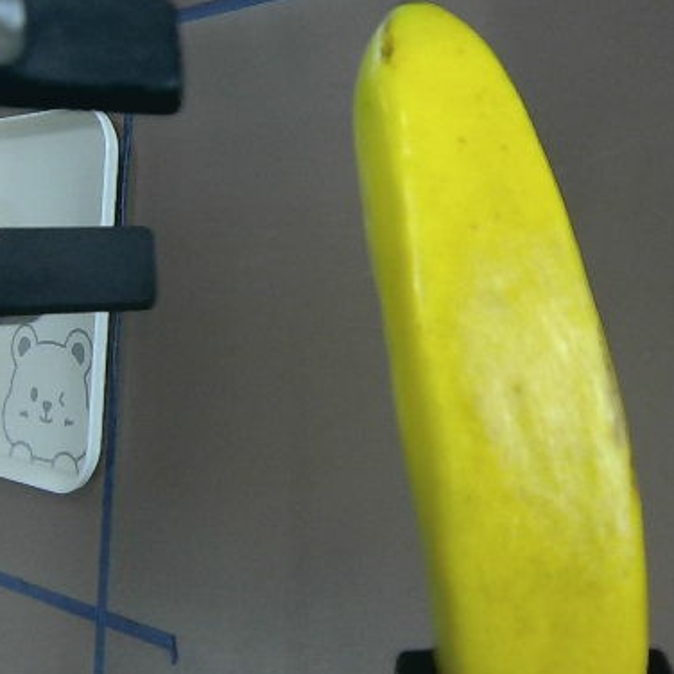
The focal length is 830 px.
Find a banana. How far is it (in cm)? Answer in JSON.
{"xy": [511, 416], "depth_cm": 11.0}
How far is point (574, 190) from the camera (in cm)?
38.5
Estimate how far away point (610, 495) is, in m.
0.111
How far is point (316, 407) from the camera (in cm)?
46.1
